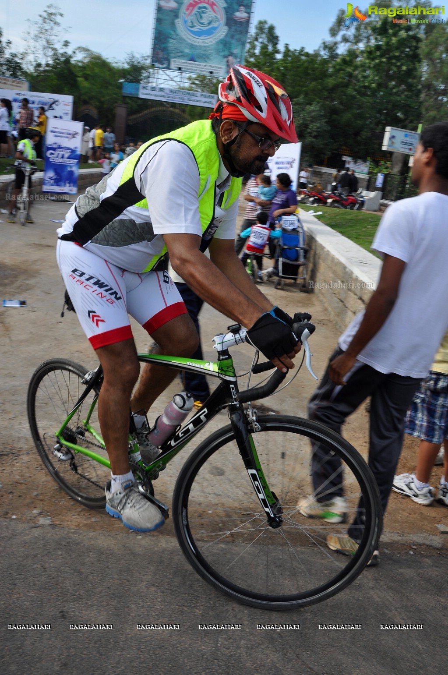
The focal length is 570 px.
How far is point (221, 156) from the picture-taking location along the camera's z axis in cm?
248

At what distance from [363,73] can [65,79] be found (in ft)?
79.0

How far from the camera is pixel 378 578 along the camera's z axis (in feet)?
9.09

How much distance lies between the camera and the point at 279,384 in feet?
7.64

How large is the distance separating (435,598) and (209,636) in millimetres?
1108

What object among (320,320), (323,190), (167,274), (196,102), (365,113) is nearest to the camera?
(167,274)

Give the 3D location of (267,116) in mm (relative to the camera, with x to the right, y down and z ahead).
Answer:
(179, -904, 2350)

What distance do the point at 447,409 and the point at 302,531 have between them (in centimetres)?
128

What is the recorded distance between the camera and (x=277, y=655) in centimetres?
223

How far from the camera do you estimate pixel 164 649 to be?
220 cm

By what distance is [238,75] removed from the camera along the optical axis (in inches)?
93.8

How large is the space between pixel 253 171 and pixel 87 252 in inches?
33.0

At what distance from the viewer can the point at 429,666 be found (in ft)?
7.41

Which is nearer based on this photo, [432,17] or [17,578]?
[17,578]

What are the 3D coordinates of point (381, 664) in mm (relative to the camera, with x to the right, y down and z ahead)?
(615, 1278, 2248)

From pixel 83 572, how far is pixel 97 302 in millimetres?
1213

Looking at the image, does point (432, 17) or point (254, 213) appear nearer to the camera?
point (254, 213)

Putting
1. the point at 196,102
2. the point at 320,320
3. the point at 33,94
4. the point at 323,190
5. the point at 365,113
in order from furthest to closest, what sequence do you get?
the point at 365,113, the point at 196,102, the point at 323,190, the point at 33,94, the point at 320,320

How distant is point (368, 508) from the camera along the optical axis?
2354 millimetres

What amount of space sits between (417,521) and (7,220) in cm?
1022

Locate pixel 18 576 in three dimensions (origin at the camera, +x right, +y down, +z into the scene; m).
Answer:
(-0.89, 1.04, 2.50)

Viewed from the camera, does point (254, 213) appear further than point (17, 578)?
Yes

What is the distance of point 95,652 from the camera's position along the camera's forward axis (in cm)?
215
